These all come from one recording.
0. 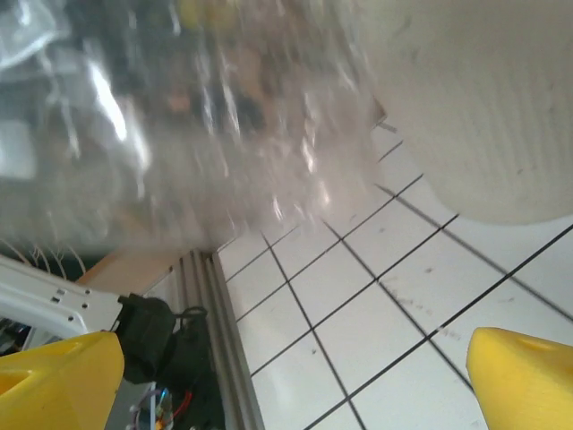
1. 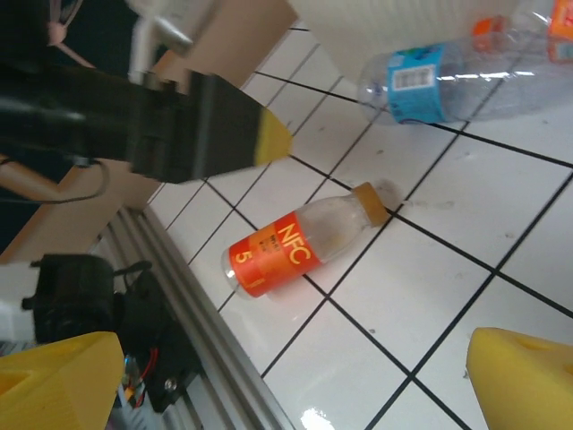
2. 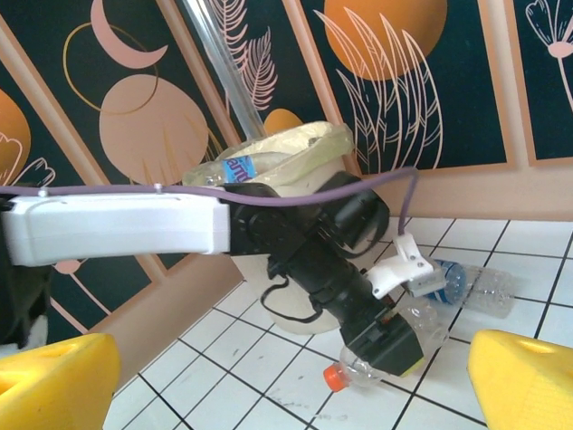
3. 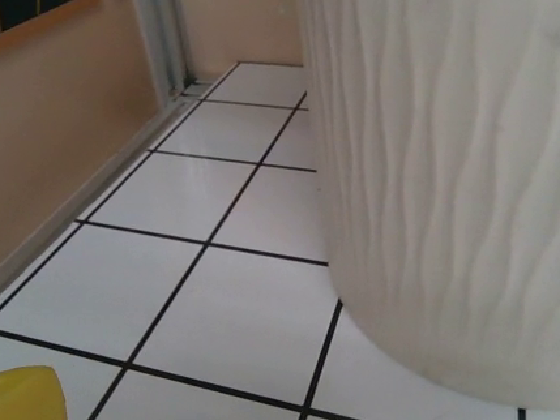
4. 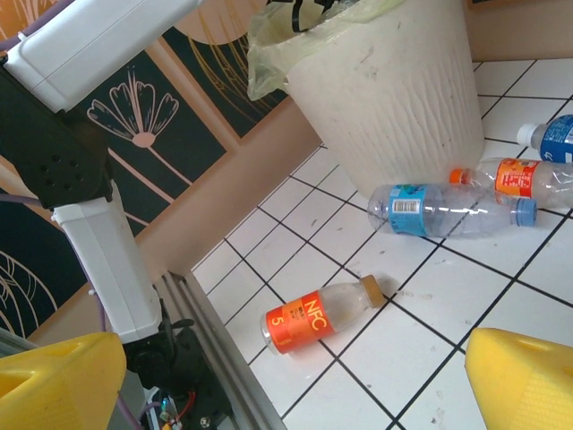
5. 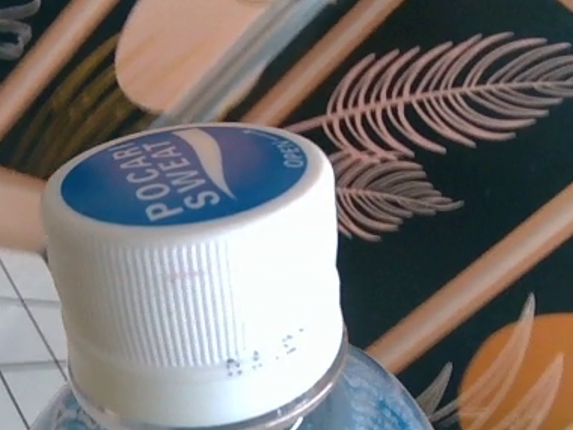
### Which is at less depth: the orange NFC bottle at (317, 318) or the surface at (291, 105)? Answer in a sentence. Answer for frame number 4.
Between the orange NFC bottle at (317, 318) and the surface at (291, 105), the one that comes first in depth is the orange NFC bottle at (317, 318).

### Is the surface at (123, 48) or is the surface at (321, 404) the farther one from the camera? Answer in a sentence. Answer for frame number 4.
Comparing the surface at (123, 48) with the surface at (321, 404), the object at greater depth is the surface at (321, 404).

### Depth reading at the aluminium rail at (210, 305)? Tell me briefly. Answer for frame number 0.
The depth of the aluminium rail at (210, 305) is 58.9cm.

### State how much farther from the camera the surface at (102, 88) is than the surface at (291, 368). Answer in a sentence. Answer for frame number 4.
Subtracting the depth of the surface at (291, 368) from that of the surface at (102, 88) gives 17.4cm.

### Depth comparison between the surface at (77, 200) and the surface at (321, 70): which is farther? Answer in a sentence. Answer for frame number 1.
Between the surface at (77, 200) and the surface at (321, 70), the more distant from the lens is the surface at (77, 200).

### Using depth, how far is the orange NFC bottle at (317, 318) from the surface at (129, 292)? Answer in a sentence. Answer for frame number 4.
A straight line from the orange NFC bottle at (317, 318) to the surface at (129, 292) would be 22.3cm long.

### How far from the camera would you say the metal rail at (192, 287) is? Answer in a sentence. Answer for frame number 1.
The photo places the metal rail at (192, 287) at a depth of 44.5cm.

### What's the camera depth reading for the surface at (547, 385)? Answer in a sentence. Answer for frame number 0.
In camera coordinates, the surface at (547, 385) has a depth of 6.6cm.

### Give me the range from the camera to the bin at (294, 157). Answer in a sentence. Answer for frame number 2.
Looking through the camera, the bin at (294, 157) is about 47.9cm away.

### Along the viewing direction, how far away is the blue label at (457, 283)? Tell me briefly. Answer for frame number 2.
The scene depth at the blue label at (457, 283) is 51.8cm.

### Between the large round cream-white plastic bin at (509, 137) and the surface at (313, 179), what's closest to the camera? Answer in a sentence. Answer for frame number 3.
Looking at the large round cream-white plastic bin at (509, 137) and the surface at (313, 179), what sits nearer the lens is the large round cream-white plastic bin at (509, 137).

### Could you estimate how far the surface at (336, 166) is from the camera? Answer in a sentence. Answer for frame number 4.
The distance from the camera to the surface at (336, 166) is 71.5cm.

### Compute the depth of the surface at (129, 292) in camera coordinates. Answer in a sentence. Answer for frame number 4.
The camera sees the surface at (129, 292) at a depth of 40.5cm.

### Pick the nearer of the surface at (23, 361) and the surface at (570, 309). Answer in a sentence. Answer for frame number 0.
Of the surface at (23, 361) and the surface at (570, 309), the shallower in depth is the surface at (23, 361).

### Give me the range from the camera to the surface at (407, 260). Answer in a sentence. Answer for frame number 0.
Seen from the camera, the surface at (407, 260) lies at a depth of 42.4cm.

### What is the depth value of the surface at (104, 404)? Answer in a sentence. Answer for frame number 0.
The photo places the surface at (104, 404) at a depth of 8.6cm.

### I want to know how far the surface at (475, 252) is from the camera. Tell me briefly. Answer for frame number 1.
The surface at (475, 252) lies at roughly 27.5cm from the camera.

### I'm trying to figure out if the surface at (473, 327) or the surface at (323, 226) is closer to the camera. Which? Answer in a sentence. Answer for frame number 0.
Of the surface at (473, 327) and the surface at (323, 226), nearest the camera position is the surface at (473, 327).

